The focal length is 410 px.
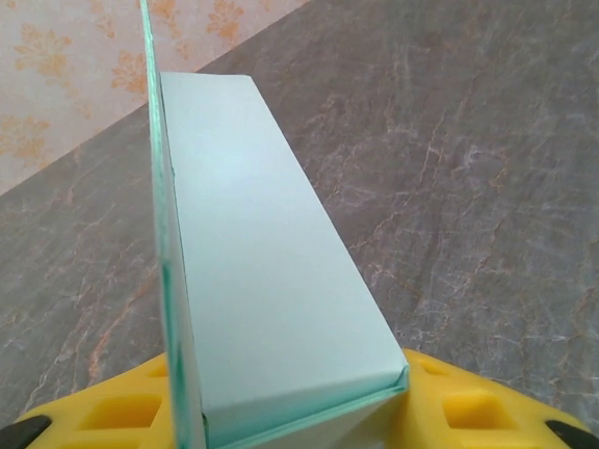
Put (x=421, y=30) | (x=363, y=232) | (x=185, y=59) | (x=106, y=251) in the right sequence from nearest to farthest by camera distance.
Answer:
(x=363, y=232) < (x=106, y=251) < (x=421, y=30) < (x=185, y=59)

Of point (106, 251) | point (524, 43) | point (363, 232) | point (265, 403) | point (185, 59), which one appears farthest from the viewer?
point (185, 59)

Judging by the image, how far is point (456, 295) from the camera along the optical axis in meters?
0.247

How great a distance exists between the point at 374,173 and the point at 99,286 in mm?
234

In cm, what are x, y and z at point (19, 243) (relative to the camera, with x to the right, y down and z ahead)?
(-25.7, 1.8, 36.6)

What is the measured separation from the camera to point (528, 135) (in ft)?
1.063

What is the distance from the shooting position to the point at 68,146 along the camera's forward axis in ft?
1.513

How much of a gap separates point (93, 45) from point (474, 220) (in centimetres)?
42.6

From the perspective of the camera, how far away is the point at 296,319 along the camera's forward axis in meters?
0.080

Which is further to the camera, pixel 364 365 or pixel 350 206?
pixel 350 206

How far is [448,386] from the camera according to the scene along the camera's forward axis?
2.94 inches

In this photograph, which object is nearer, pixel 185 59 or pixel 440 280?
pixel 440 280

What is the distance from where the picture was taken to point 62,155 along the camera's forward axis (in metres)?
0.459

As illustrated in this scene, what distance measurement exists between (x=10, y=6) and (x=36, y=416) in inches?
17.91

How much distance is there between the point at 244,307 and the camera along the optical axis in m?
0.080

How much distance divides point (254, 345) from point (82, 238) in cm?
33.3

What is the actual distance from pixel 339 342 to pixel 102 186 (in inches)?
15.16

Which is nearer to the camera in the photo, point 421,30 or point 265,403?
point 265,403

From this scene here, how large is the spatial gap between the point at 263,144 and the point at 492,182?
22.9cm

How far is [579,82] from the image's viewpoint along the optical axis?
1.165 ft

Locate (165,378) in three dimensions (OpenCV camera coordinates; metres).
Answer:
(-0.025, 0.029, 0.076)

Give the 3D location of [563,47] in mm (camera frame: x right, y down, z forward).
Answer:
(253, -170, 395)

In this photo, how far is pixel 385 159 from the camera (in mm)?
340
